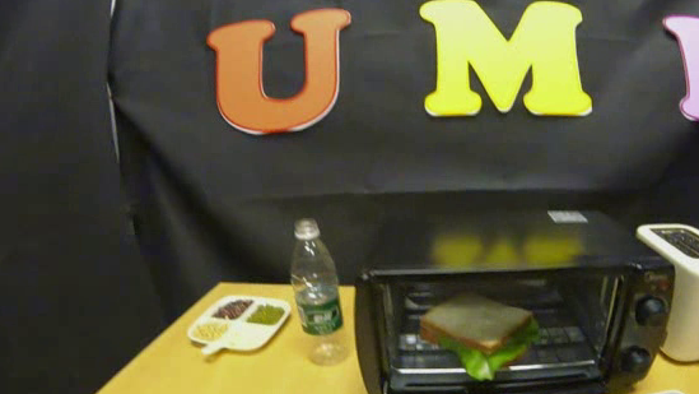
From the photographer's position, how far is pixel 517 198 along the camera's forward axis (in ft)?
2.311

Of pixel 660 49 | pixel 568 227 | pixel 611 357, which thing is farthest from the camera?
pixel 660 49

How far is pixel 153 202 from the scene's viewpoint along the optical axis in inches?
33.51

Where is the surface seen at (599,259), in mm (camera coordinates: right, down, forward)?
(234, 61, 327)

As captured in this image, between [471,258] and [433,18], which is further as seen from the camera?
[433,18]

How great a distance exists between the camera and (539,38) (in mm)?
674

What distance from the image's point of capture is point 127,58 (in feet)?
2.576

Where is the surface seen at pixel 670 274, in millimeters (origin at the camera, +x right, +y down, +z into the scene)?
(301, 74, 290)

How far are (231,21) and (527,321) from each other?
836mm

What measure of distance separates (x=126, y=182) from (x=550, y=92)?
898 millimetres

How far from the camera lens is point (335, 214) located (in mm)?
781

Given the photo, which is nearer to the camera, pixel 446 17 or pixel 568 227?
pixel 568 227

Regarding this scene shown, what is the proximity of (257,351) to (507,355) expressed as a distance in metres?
0.342

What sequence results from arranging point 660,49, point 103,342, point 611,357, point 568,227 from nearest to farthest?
1. point 611,357
2. point 568,227
3. point 660,49
4. point 103,342

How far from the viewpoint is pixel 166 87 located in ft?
2.631

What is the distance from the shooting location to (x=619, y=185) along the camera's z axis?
65.5 centimetres

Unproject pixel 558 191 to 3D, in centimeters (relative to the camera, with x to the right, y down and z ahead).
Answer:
(38.4, -2.0, 68.6)

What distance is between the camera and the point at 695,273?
0.330m

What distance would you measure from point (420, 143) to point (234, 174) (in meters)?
0.376

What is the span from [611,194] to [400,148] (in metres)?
0.419

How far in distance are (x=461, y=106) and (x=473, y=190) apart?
7.12 inches

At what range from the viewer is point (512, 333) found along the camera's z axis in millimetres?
388
